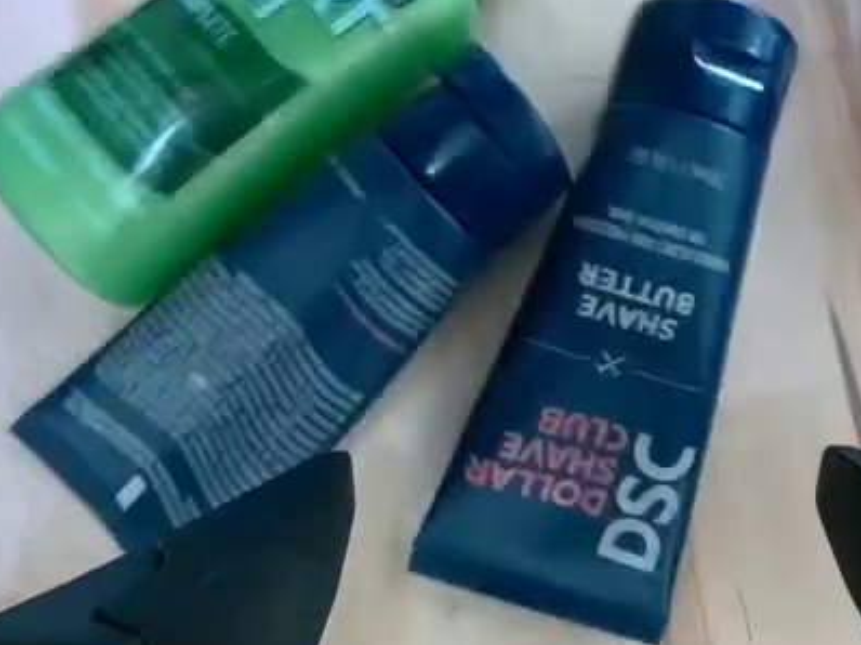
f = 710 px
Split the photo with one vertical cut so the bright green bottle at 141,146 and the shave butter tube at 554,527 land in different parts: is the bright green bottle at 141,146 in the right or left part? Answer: left
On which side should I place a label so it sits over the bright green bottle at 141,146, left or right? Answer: left
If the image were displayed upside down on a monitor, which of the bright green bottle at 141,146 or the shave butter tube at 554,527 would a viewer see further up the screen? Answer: the shave butter tube
